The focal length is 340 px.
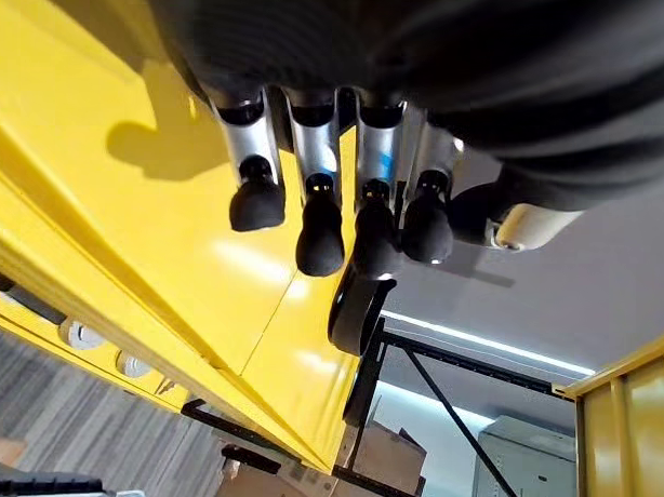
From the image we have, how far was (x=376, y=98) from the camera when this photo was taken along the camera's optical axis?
0.092 meters

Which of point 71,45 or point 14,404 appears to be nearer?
point 71,45

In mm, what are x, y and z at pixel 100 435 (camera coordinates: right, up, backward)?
(-684, -555, -985)

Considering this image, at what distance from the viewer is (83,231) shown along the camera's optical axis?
0.319ft

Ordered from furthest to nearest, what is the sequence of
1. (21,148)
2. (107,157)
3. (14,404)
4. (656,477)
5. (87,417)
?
(87,417), (14,404), (656,477), (107,157), (21,148)

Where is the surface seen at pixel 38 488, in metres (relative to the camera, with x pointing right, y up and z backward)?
(-0.302, -0.248, -0.336)

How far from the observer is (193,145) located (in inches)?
5.01

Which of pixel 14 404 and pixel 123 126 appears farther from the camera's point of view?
pixel 14 404

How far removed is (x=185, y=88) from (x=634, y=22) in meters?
0.119

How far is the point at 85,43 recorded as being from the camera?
85mm

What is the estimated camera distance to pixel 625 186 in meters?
0.060

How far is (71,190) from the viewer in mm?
90

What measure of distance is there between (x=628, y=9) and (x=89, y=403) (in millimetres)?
1219

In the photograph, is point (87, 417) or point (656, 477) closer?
point (656, 477)

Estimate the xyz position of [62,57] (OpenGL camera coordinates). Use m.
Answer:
(-0.062, 0.044, -0.081)

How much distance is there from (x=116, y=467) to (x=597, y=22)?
4.781 feet

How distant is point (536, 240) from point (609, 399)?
104.5 centimetres

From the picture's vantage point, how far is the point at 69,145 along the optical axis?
0.087 m

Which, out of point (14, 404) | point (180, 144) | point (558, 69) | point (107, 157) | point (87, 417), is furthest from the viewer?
point (87, 417)

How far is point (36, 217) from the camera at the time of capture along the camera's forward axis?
0.284 ft

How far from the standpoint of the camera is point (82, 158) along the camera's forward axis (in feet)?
0.298

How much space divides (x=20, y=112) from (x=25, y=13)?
0.020m

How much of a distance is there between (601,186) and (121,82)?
4.63 inches
